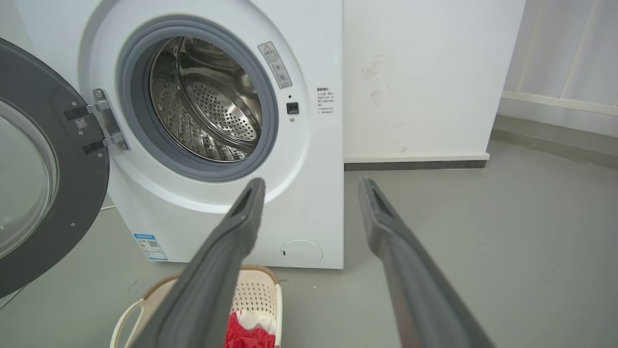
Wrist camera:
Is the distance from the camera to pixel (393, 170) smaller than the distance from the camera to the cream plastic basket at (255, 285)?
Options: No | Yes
No
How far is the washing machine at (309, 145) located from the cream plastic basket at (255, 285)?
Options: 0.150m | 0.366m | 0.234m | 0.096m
0.366m
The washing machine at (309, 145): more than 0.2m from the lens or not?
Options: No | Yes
Yes
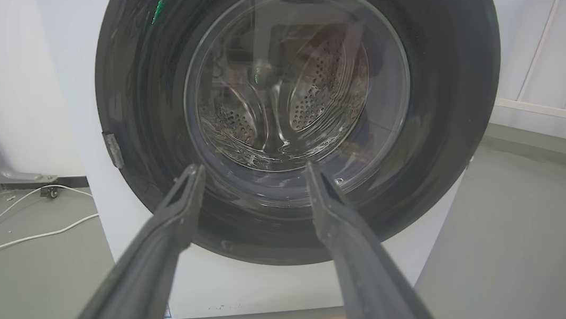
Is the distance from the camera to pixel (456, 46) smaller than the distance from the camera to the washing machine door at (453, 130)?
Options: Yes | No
Yes
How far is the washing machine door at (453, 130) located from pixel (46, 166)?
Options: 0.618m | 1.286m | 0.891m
1.286m
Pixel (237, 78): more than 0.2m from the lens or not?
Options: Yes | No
Yes
